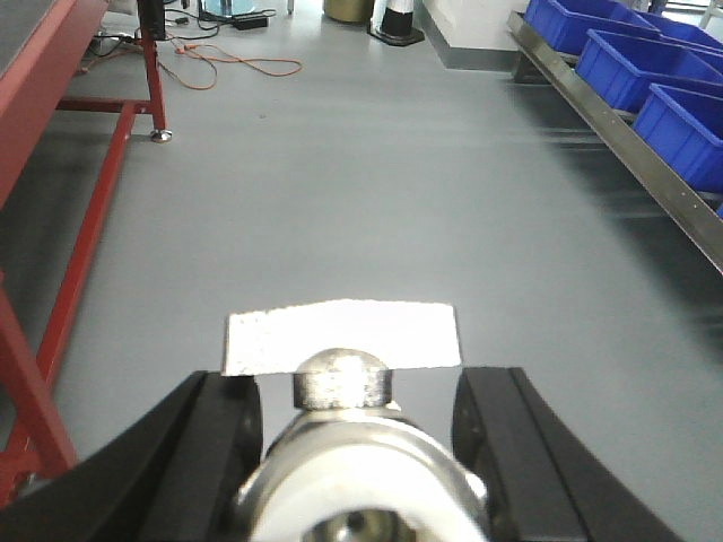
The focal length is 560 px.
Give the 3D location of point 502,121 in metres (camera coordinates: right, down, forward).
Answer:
(0.665, -0.535, 2.402)

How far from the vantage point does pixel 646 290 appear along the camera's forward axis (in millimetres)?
1765

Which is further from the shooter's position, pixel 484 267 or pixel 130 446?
pixel 484 267

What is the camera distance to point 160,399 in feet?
4.219

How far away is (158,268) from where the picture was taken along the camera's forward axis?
1589 mm

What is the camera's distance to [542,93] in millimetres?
2628

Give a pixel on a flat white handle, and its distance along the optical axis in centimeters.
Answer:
[340,334], 12.0 centimeters

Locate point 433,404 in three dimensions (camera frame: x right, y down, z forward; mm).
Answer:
(208, 384, 1353)

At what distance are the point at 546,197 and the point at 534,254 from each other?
0.331 metres

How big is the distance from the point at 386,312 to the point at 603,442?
4.741 ft

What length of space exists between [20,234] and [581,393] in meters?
1.604

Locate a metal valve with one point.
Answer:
(345, 475)

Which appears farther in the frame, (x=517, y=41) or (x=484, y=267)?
(x=517, y=41)

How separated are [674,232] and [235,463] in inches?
88.31

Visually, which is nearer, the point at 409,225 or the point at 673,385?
the point at 673,385

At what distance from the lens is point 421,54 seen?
9.089 ft

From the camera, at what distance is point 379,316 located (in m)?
0.135

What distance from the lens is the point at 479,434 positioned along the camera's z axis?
105 millimetres

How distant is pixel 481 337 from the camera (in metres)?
1.552
